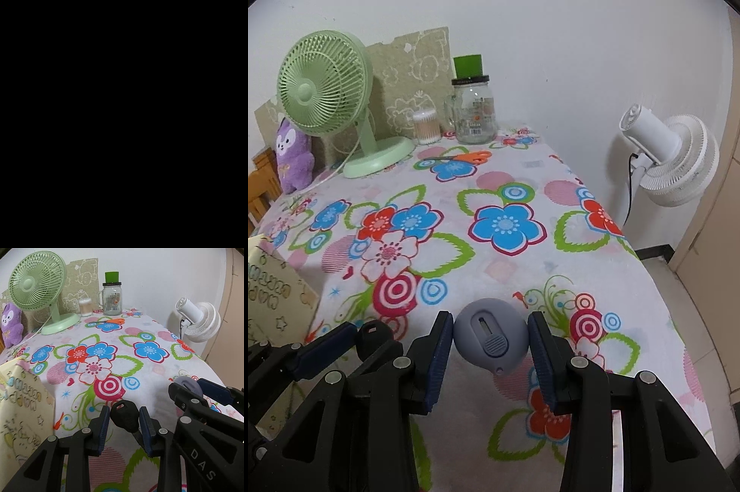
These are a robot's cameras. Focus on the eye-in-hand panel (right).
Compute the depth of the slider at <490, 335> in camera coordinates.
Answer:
Approx. 109 millimeters.
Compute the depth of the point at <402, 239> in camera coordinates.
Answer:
Approx. 247 millimeters.
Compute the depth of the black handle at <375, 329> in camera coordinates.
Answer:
Approx. 132 millimeters.
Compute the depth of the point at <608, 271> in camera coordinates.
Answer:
Approx. 195 millimeters.
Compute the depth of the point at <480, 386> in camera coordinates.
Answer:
Approx. 136 millimeters.
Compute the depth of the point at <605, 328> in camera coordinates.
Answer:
Approx. 158 millimeters.
